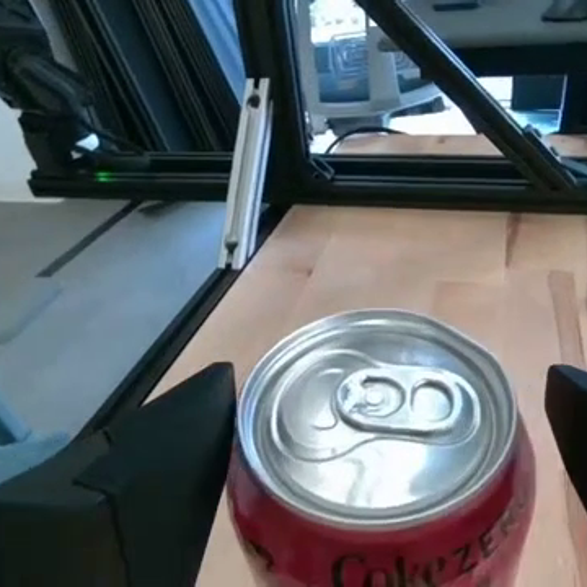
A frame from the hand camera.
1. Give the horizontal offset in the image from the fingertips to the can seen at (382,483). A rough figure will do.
Left: 6 mm
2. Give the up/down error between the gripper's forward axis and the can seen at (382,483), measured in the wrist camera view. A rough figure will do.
Down: 5 mm
